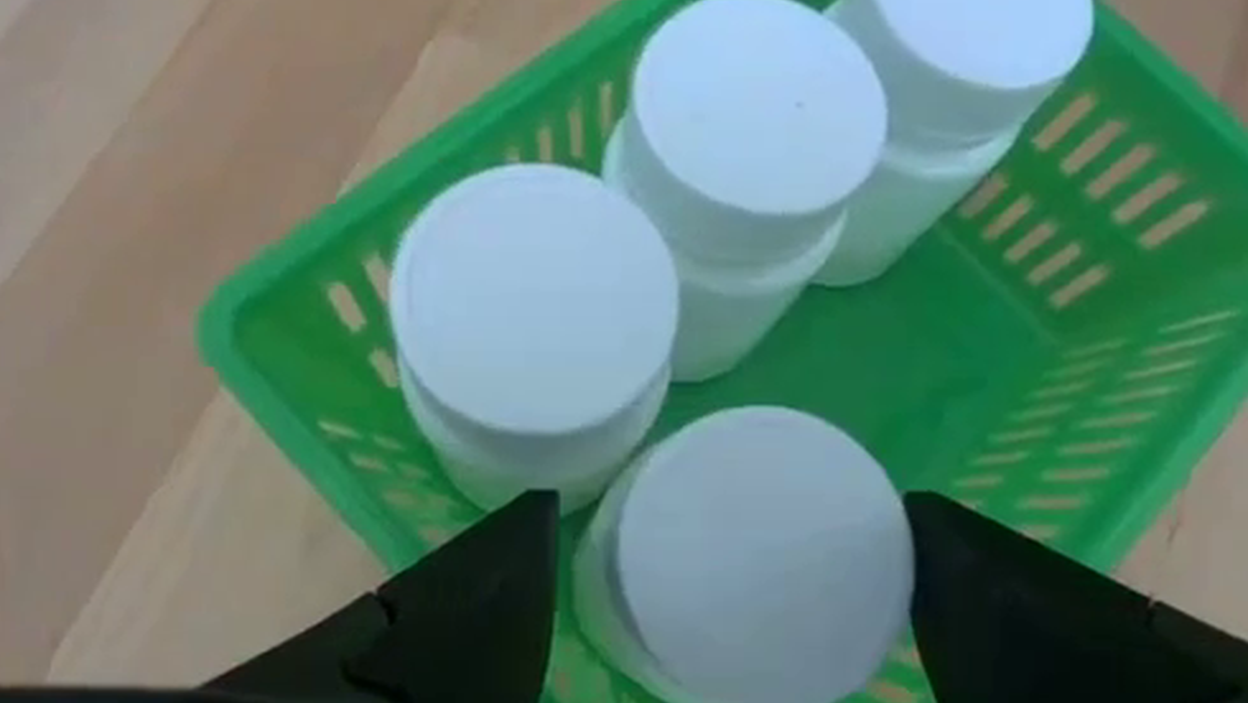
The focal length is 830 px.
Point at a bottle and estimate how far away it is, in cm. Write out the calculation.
Location: (533, 278)
Endpoints: (533, 164), (533, 487)
Span in pixels = 487 - 164 = 323 px
True span ≈ 4.1 cm
Depth = focal length · true span / span in pixels = 830 · 4.1 / 323 = 10.5 cm
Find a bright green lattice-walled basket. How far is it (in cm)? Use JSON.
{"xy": [1037, 368], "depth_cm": 18.5}
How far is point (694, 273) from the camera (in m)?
0.118
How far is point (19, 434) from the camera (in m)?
0.157
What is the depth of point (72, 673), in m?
0.146
